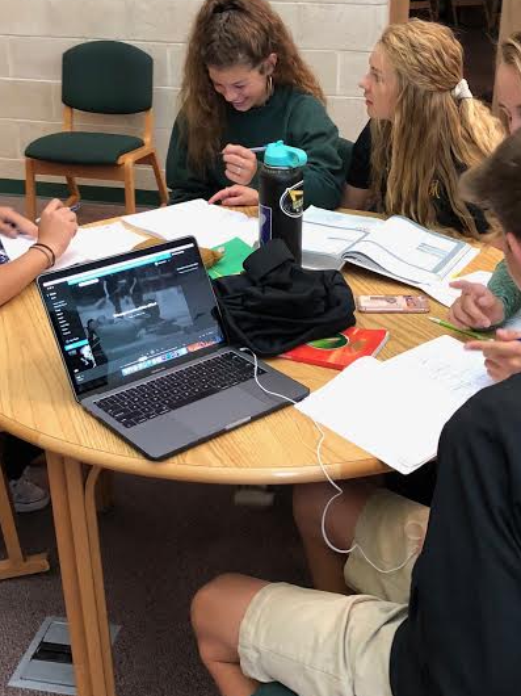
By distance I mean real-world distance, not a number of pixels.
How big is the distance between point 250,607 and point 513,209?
665 mm

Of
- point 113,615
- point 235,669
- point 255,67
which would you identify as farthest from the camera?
point 255,67

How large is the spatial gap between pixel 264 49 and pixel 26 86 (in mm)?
2233

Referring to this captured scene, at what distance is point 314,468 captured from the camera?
1.20 meters

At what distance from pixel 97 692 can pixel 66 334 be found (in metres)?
0.69

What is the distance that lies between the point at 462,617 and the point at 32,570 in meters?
1.36

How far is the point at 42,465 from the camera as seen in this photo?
239 centimetres

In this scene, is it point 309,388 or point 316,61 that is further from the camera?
point 316,61

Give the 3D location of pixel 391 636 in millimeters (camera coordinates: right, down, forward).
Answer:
(171, 374, 1119)

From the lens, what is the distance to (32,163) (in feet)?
12.2

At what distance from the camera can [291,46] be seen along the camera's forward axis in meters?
2.38

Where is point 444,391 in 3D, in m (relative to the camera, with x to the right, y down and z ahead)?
(0.29, 0.07, 1.36)

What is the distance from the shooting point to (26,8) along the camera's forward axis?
398 centimetres

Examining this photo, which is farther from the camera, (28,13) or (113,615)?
(28,13)

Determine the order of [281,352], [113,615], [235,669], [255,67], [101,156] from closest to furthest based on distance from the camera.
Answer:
[235,669]
[281,352]
[113,615]
[255,67]
[101,156]

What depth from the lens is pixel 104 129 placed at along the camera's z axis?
415cm

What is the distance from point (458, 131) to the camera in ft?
6.48

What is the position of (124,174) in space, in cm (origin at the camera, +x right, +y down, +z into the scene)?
(-57, -73, 359)

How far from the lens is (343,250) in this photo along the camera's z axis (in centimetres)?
184

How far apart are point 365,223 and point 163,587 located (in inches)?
38.1

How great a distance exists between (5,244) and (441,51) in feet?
3.60

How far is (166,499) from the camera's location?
7.40ft
